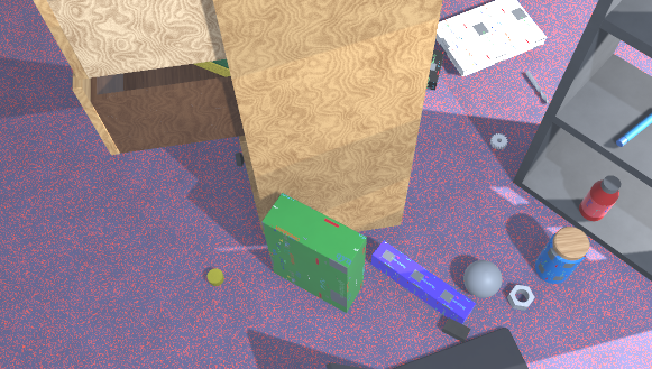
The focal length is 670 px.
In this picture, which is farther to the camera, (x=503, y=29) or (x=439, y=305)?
(x=503, y=29)

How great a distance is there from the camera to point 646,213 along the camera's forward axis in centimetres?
125.3

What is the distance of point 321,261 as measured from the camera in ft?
3.40

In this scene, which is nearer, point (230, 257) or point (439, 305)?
point (439, 305)

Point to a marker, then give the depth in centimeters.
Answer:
(642, 125), 106.5 centimeters

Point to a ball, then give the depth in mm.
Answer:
(483, 278), 1148 mm

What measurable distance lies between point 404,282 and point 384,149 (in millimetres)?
290

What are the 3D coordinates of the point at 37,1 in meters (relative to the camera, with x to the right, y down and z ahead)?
(-0.295, -0.187, 0.685)

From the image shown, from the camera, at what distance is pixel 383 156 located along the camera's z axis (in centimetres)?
103.4

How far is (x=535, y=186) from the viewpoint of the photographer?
128.6 cm

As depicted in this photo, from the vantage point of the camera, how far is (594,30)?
917 millimetres

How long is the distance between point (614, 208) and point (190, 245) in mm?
806

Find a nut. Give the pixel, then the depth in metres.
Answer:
(525, 293), 1.189 metres

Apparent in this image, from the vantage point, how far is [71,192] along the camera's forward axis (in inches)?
52.01

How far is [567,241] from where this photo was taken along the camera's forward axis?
1.11 metres

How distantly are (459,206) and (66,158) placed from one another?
79.6 cm

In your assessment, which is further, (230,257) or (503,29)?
(503,29)

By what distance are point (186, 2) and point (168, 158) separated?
2.200ft

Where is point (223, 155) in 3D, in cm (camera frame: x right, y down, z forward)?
(-20.8, -5.9, 135.5)

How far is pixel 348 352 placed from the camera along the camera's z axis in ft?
3.79
